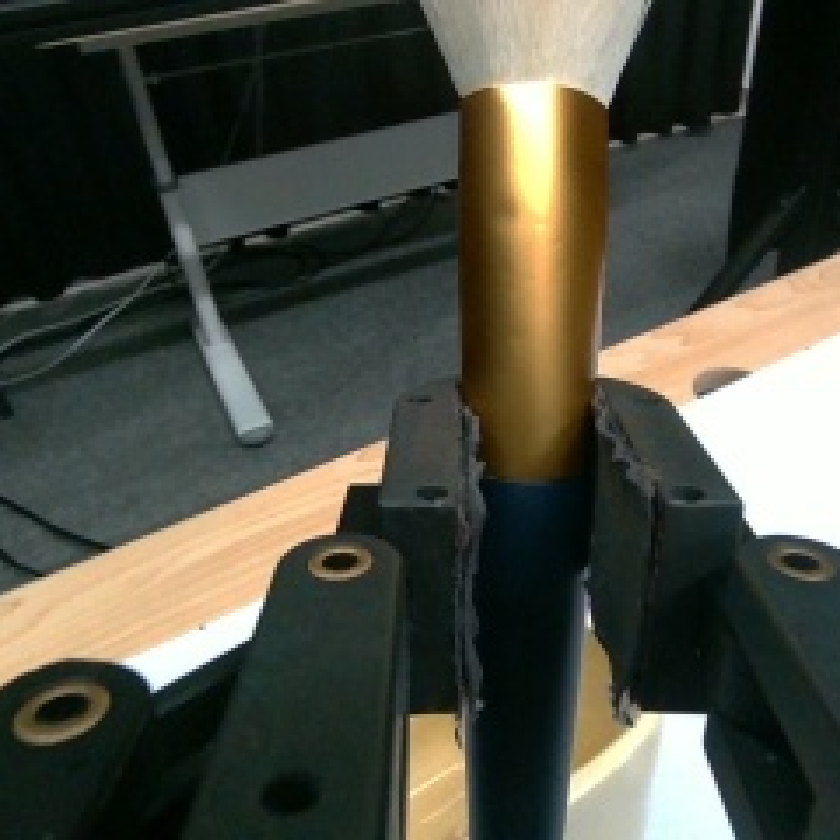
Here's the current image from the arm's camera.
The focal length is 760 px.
the makeup brush @ (533, 50) depth value ... 8.3 cm
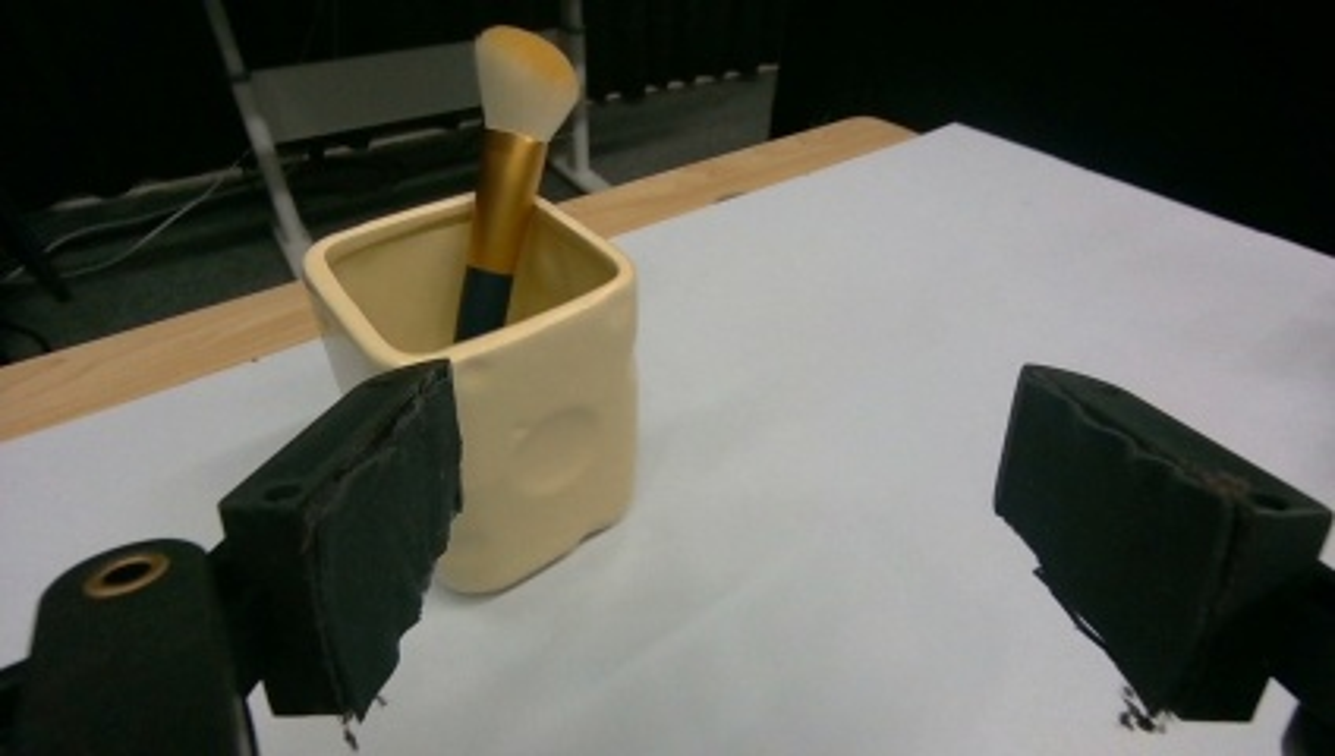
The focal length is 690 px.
the cream square cup depth value ... 19.1 cm
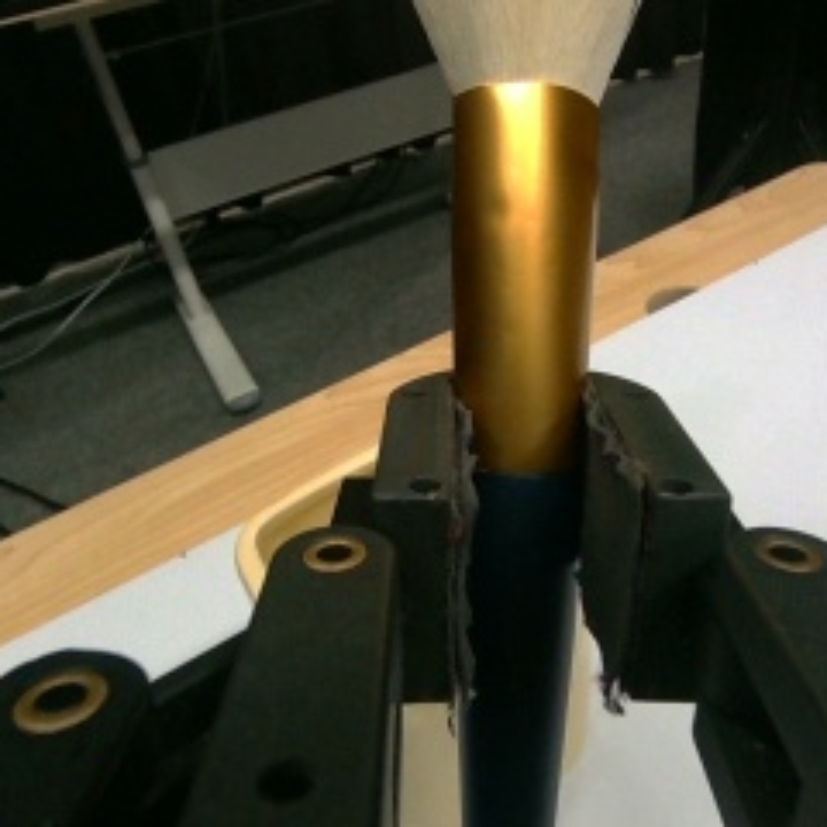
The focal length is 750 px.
the gold ferrule depth value ... 8.2 cm
